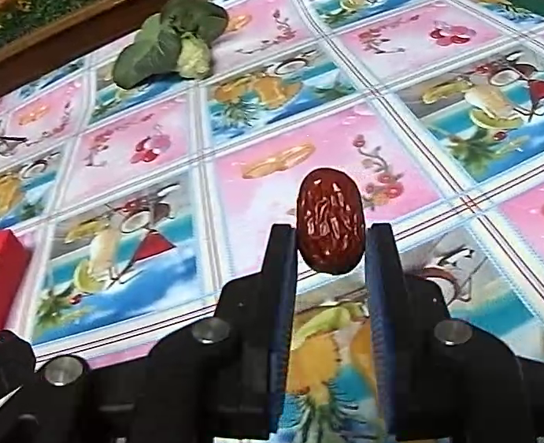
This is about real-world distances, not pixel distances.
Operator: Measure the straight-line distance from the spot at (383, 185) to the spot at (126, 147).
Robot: A straight line from the spot at (383, 185) to the spot at (126, 147) would be 243mm long.
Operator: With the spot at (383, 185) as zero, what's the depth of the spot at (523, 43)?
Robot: The spot at (523, 43) is more remote from the camera than the spot at (383, 185) by 57mm.
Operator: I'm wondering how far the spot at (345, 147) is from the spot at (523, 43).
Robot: The real-world distance between the spot at (523, 43) and the spot at (345, 147) is approximately 177mm.
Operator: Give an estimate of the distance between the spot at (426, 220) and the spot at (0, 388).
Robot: The Euclidean distance from the spot at (426, 220) to the spot at (0, 388) measures 210mm.
